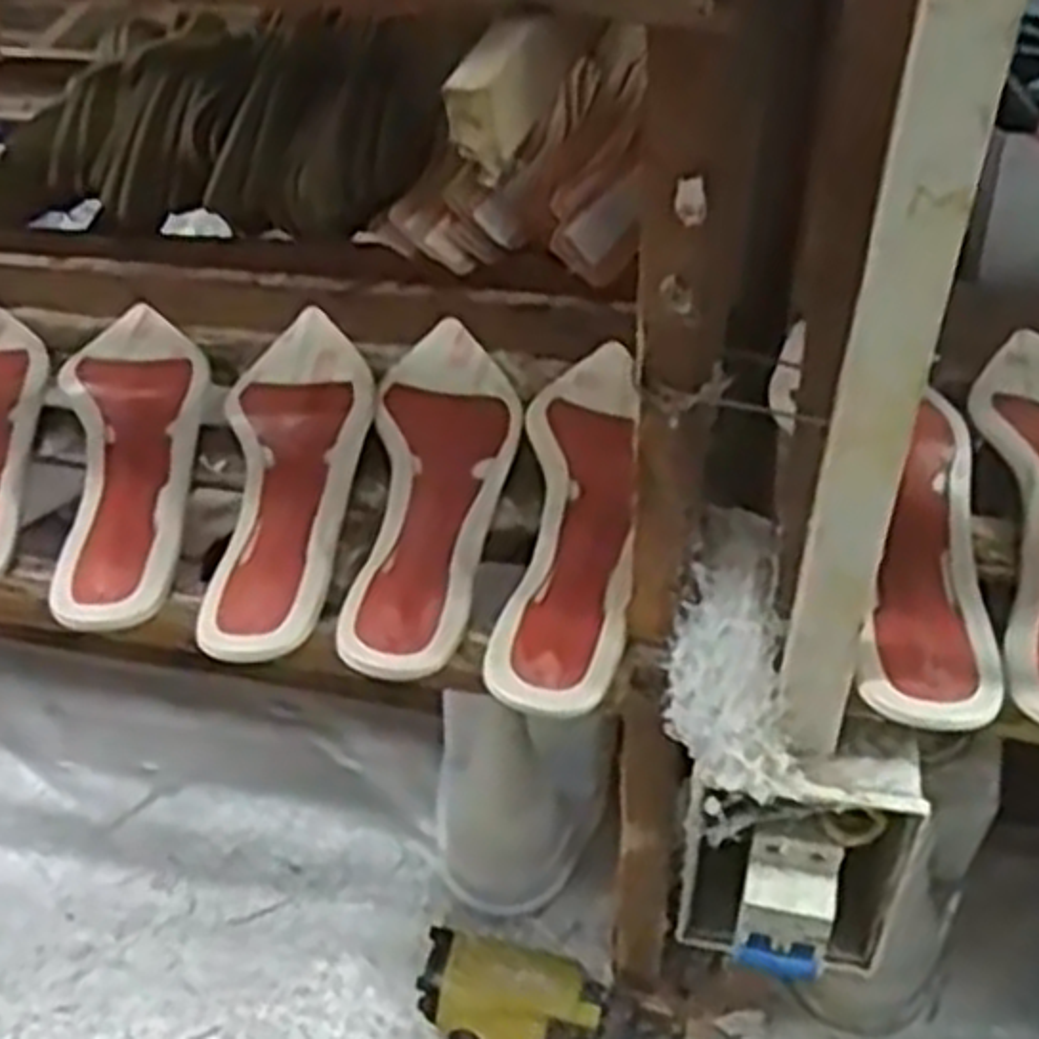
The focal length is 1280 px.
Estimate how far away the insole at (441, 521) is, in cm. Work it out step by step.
Edge pixels: (455, 318), (390, 680)
Actual size ≈ 18.1 cm
Size in the image = √((455 - 390)² + (680 - 318)²) = 368 px
Distance from the camera = focal length · actual size / size in the image = 1280 · 18.1 / 368 = 63.0 cm
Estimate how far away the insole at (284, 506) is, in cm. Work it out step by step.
Edge pixels: (323, 311), (232, 664)
Actual size ≈ 18.1 cm
Size in the image = √((323 - 232)² + (664 - 311)²) = 365 px
Distance from the camera = focal length · actual size / size in the image = 1280 · 18.1 / 365 = 63.5 cm
